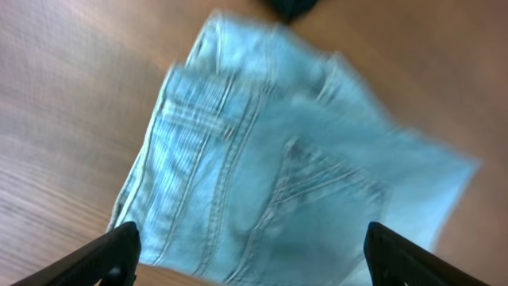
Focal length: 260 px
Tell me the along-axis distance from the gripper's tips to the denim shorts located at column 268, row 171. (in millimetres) About 144 millimetres along the axis.
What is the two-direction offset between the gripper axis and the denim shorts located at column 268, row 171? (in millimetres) Move the gripper 15 millimetres right and 64 millimetres down.
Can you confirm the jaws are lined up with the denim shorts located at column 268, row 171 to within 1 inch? No
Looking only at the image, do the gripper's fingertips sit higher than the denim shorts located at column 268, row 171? No.
